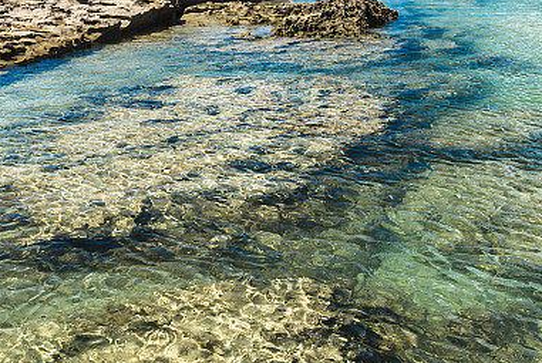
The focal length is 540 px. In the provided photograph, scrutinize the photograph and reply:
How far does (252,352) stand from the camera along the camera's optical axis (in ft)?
19.1

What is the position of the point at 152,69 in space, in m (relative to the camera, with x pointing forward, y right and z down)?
(20.51, -4.34, -4.22)

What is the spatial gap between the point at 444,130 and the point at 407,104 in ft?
8.04

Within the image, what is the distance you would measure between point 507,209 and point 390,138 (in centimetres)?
407

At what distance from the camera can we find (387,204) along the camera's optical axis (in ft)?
29.6

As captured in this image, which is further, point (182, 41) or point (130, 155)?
point (182, 41)

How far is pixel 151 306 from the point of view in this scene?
264 inches

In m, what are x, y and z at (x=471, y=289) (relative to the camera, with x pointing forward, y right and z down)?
(6.65, 2.56, 1.37)

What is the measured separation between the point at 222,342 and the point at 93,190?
5.05 m

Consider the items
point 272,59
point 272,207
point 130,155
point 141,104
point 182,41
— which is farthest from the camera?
point 182,41

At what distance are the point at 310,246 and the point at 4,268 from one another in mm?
4193

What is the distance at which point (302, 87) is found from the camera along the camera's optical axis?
55.9 ft

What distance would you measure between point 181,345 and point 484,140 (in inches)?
341

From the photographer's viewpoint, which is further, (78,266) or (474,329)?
(78,266)

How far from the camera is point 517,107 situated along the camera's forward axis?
14006 millimetres

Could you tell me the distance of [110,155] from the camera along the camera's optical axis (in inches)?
458

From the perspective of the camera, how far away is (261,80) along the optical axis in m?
18.2

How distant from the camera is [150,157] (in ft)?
37.7

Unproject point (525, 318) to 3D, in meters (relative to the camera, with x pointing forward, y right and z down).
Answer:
(6.08, 3.00, 1.60)

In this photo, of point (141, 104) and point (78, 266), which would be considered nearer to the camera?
point (78, 266)

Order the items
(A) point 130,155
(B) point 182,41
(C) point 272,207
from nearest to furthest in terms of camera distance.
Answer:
(C) point 272,207 < (A) point 130,155 < (B) point 182,41

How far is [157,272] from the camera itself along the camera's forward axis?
24.3 ft

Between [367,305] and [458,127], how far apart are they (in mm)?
7624
